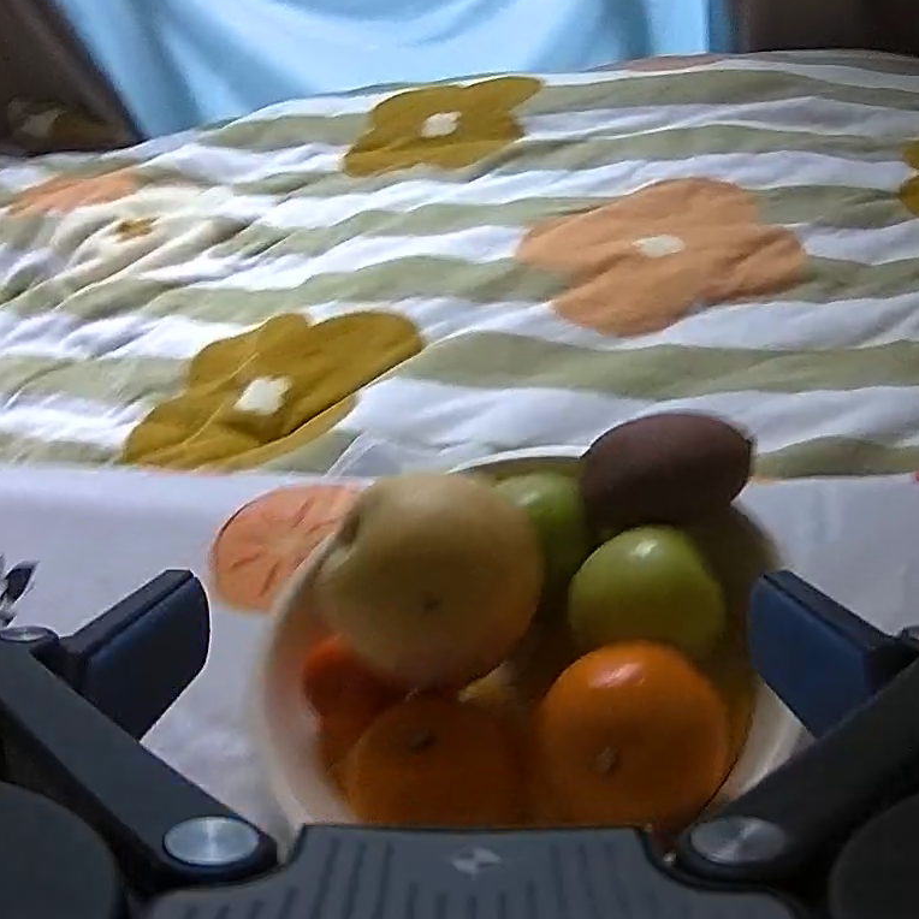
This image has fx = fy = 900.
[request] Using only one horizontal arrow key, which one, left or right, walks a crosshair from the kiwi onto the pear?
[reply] left
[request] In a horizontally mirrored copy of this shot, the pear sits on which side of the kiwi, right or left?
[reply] right
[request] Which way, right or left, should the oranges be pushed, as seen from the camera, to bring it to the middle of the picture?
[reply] left
